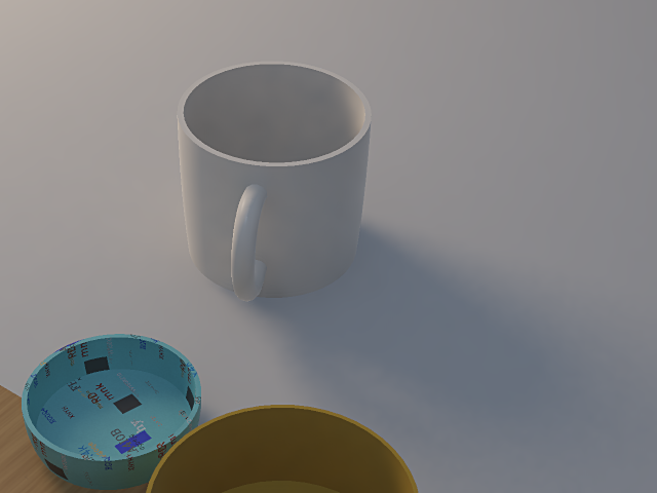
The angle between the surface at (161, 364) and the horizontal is 82°.
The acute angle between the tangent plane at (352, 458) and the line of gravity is 0°.
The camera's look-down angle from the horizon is 39°.
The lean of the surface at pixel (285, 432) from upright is 0°.
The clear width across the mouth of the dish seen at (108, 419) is 67 mm.
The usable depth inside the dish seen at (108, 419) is 17 mm.
